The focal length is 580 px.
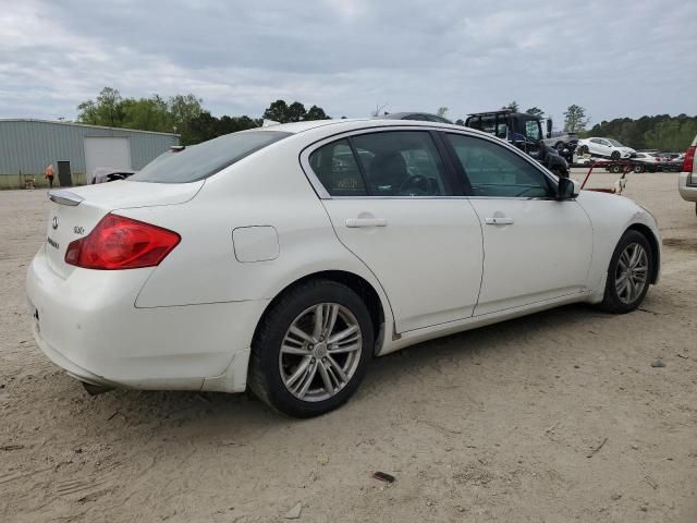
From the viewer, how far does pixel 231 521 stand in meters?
2.25

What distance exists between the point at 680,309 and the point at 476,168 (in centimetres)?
245

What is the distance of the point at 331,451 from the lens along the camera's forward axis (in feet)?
9.01

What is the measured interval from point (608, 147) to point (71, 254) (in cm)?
3824

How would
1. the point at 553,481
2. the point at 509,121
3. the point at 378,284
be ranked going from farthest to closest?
1. the point at 509,121
2. the point at 378,284
3. the point at 553,481

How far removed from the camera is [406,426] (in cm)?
297

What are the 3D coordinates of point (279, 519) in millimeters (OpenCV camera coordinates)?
(-271, 1007, 2266)

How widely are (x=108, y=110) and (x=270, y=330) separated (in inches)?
3351

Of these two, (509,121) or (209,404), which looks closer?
(209,404)

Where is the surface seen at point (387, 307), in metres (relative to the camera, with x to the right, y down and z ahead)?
(0.22, 0.26, 3.24)

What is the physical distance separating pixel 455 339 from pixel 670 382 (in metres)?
1.41

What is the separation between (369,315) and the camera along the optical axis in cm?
323

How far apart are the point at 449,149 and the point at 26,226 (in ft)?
35.9

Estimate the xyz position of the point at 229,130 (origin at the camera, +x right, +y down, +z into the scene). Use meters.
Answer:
(-13.65, -15.02, 66.31)

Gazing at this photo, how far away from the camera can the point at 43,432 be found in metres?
2.96

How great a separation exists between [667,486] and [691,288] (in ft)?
12.6

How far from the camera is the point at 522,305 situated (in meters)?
3.99

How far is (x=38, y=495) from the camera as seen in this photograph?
2434mm

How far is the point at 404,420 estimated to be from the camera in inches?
120

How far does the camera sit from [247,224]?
2734 millimetres

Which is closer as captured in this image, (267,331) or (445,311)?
(267,331)

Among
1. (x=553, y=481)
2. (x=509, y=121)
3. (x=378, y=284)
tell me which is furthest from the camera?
(x=509, y=121)

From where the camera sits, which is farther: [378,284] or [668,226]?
[668,226]
